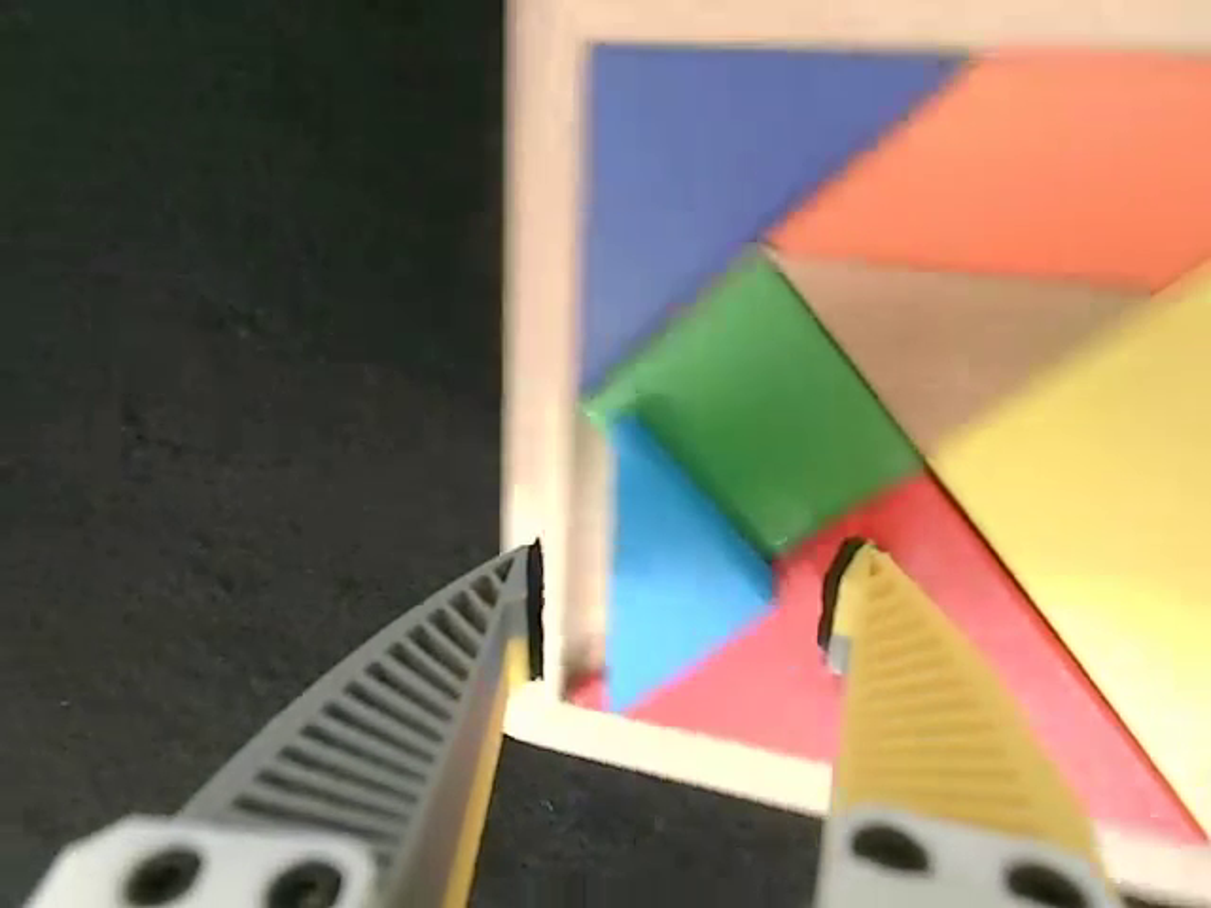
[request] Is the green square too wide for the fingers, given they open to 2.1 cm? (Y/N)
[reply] Y
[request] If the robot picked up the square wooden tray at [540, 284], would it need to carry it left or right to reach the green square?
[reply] right
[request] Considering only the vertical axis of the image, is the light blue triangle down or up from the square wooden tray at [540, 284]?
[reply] down
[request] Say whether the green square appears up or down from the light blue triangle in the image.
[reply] up
